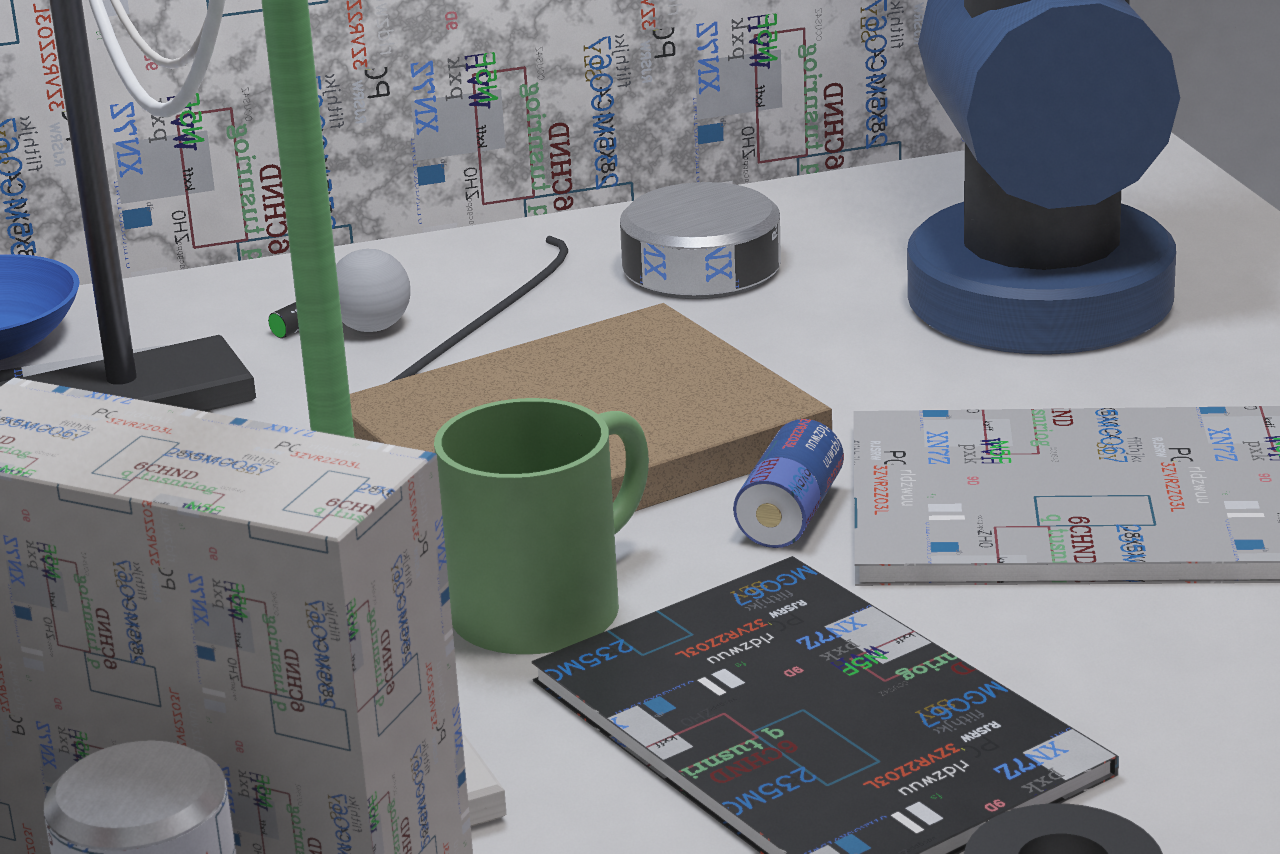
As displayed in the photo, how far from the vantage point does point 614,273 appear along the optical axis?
1445mm

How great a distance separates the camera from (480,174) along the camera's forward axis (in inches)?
64.80

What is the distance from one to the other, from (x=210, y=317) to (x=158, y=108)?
1.117 ft

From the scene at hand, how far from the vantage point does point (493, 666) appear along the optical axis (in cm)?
109.4

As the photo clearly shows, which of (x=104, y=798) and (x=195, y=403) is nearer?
(x=104, y=798)

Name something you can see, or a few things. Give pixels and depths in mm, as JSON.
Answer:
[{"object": "mug", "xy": [534, 524], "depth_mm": 1074}, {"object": "book", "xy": [819, 719], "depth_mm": 1030}]

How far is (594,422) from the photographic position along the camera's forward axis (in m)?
1.108

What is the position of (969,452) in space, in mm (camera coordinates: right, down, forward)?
(149, 12, 1218)

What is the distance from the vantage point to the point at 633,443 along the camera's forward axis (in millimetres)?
1146

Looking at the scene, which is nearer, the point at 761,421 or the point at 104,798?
the point at 104,798

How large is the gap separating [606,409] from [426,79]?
0.425 m

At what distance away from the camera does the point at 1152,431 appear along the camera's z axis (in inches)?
48.35

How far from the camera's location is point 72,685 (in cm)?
85.8

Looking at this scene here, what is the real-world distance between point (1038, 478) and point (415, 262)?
1.390ft

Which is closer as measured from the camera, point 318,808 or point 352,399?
point 318,808

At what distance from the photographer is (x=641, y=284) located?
1.418 m

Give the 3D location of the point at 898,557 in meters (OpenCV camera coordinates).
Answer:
(0.109, 0.055, 1.136)

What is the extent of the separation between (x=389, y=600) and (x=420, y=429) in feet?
1.408
